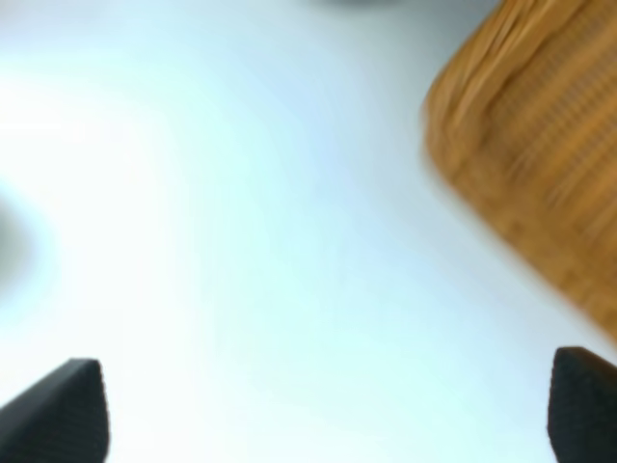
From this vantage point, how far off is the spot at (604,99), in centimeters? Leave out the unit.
27.0

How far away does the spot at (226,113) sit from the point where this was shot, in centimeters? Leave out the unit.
27.0

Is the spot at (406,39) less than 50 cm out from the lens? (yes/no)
yes

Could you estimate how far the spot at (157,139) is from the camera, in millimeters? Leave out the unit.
268

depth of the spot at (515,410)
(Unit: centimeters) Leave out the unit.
31.0

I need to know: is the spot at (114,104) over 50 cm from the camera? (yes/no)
no

